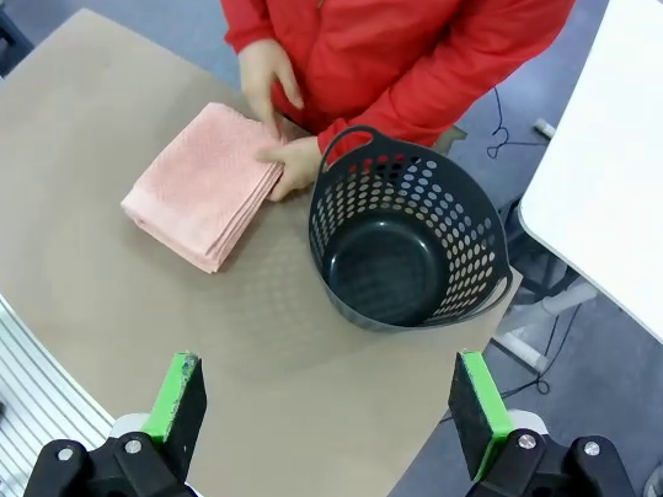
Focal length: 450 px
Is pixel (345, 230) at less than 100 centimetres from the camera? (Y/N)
Y
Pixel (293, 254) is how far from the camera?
Pixel (293, 254) is at a depth of 72.0 centimetres.
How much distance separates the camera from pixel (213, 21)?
From the viewpoint of this photo, pixel (213, 21) is 202.3 centimetres away.
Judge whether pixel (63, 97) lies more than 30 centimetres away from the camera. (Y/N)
Y
